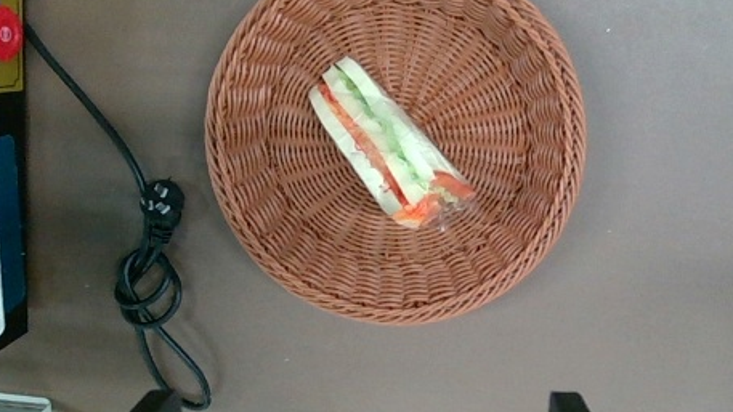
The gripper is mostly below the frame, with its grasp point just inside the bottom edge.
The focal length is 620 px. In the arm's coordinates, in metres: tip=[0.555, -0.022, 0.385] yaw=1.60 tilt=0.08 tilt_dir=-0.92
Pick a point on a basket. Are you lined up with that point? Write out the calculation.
Basket: at (270, 210)
Spot straight below the gripper: (420, 200)
Error right in the picture ≈ -0.133 m
Error up in the picture ≈ -0.031 m
Picture right, in the arm's axes = (cos(yaw), sin(yaw)) = (cos(1.60), sin(1.60)) = (-0.029, 1.000)
Picture up, in the arm's axes = (-sin(yaw), cos(yaw)) = (-1.000, -0.029)
Move = error right × picture right + error up × picture up = -0.133 × (-0.029, 1.000) + (-0.031) × (-1.000, -0.029) = (0.035, -0.132) m
New position = tip + move = (0.555, -0.022) + (0.035, -0.132) = (0.590, -0.154) m
Length of the move = √(0.035² + (-0.132)²) = 0.137 m
Lined up (within 0.02 m)? 0.137 ≥ 0.02, so no
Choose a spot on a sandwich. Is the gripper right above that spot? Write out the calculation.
Sandwich: at (385, 143)
Spot straight below the gripper: (420, 200)
Error right in the picture ≈ -0.026 m
Error up in the picture ≈ 0.034 m
Picture right, in the arm's axes = (cos(yaw), sin(yaw)) = (cos(1.60), sin(1.60)) = (-0.029, 1.000)
Picture up, in the arm's axes = (-sin(yaw), cos(yaw)) = (-1.000, -0.029)
Move = error right × picture right + error up × picture up = -0.026 × (-0.029, 1.000) + 0.034 × (-1.000, -0.029) = (-0.033, -0.027) m
New position = tip + move = (0.555, -0.022) + (-0.033, -0.027) = (0.522, -0.049) m
Length of the move = √((-0.033)² + (-0.027)²) = 0.043 m
Lined up (within 0.02 m)? 0.043 ≥ 0.02, so no
